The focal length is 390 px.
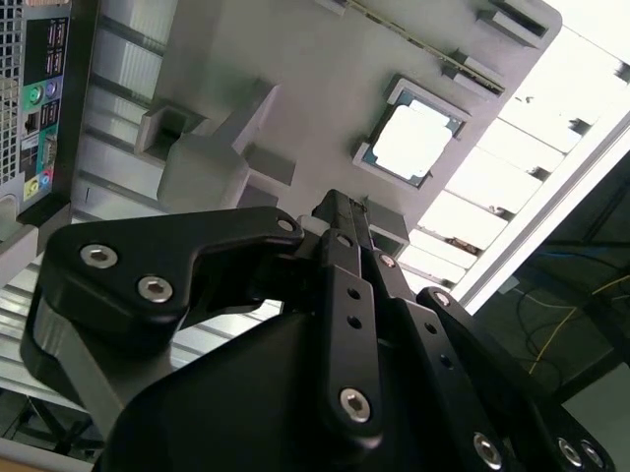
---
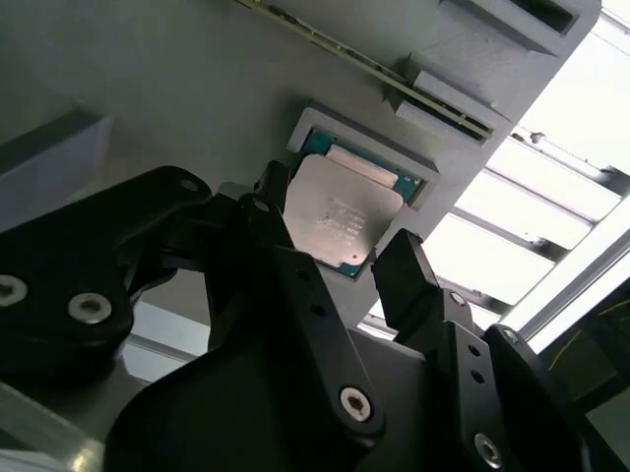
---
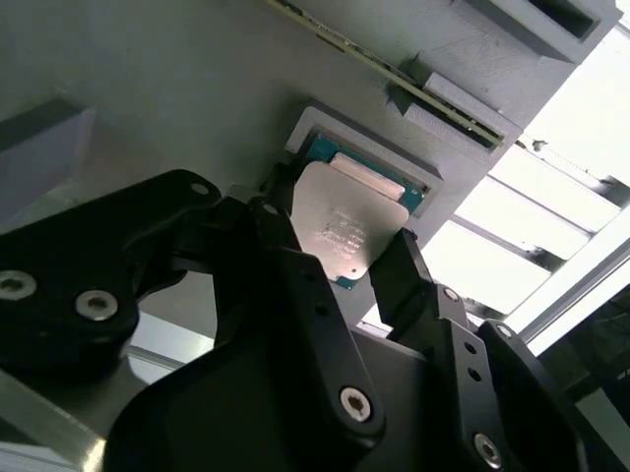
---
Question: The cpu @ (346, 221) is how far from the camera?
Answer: About 14.3 cm.

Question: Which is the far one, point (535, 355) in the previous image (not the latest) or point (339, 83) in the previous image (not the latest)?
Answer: Point (339, 83) in the previous image (not the latest), I'd say.

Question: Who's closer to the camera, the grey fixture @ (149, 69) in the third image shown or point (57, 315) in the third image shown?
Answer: It's point (57, 315) in the third image shown.

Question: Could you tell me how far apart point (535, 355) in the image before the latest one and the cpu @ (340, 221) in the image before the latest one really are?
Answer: Approximately 8.2 cm.

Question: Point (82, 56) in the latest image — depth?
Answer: I'd say 13.3 cm.

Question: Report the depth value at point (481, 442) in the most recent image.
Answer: 6.6 cm from the camera.

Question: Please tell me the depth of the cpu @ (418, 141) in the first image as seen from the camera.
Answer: 26.2 cm, roughly.

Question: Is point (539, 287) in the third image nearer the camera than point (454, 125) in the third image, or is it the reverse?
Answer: That would be point (454, 125) in the third image.

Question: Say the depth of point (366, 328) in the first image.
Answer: 8.3 cm or so.

